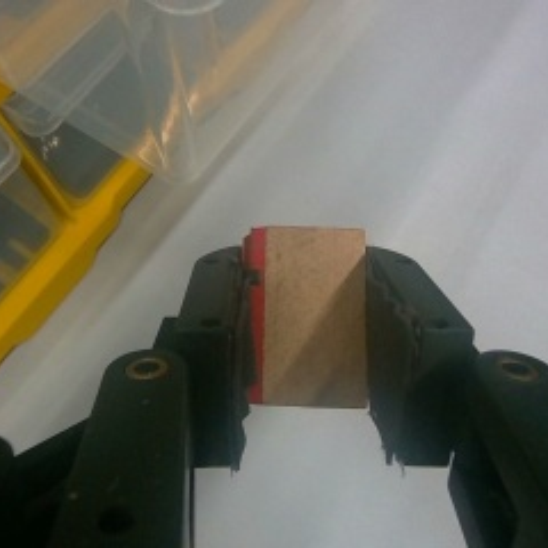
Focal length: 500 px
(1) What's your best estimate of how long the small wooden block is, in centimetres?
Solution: 3.2
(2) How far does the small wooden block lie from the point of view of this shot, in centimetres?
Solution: 8.9
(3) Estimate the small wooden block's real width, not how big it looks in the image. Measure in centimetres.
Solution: 1.8
